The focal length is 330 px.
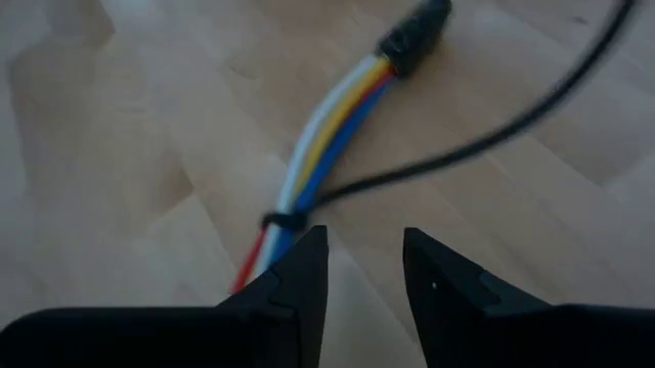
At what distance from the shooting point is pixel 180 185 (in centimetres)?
16.4

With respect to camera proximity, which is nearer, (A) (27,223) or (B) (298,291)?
(B) (298,291)

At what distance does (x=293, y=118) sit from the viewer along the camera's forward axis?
0.165 m

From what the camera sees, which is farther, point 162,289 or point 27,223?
point 27,223

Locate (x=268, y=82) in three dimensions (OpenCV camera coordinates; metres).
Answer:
(-0.033, -0.056, 0.179)

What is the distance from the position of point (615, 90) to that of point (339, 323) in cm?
14.8

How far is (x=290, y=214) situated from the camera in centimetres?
13.7

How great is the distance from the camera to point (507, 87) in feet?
0.490

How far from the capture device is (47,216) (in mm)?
176

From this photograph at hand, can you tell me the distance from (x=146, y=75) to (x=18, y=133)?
93 millimetres

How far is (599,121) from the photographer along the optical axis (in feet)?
0.439

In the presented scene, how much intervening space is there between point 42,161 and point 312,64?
0.557 ft

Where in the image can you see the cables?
(322, 143)

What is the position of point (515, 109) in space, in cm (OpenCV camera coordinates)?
(8.1, -3.3, 14.4)

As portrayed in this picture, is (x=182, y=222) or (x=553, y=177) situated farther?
(x=182, y=222)

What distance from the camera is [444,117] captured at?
5.90 inches

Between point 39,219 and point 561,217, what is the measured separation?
0.249 m

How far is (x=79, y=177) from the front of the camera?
18.2 cm
